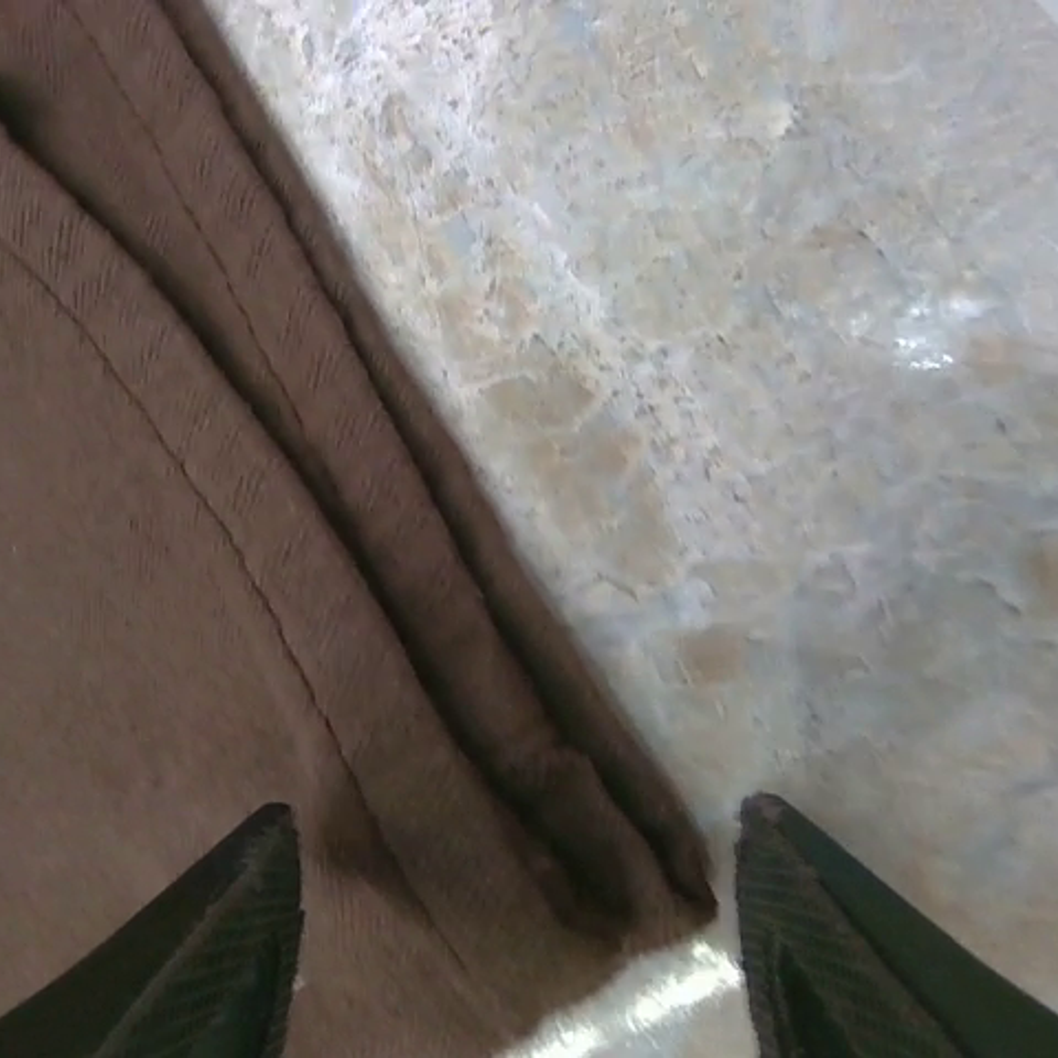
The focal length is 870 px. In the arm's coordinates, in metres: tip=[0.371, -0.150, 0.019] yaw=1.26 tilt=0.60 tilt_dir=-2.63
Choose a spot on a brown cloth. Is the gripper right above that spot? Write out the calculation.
Brown cloth: pixel (153, 563)
Spot straight below the gripper: (534, 836)
Error right in the picture ≈ -0.051 m
Error up in the picture ≈ 0.030 m
Picture right, in the arm's axes = (cos(yaw), sin(yaw)) = (cos(1.26), sin(1.26)) = (0.306, 0.952)
Picture up, in the arm's axes = (-sin(yaw), cos(yaw)) = (-0.952, 0.306)
Move = error right * picture right + error up * picture up = -0.051 * (0.306, 0.952) + 0.030 * (-0.952, 0.306) = (-0.044, -0.039) m
New position = tip + move = (0.371, -0.150) + (-0.044, -0.039) = (0.327, -0.189) m
Distance to move = sqrt((-0.044)^2 + (-0.039)^2) = 0.059 m
Lined up (within 0.02 m)? 0.059 >= 0.02, so no
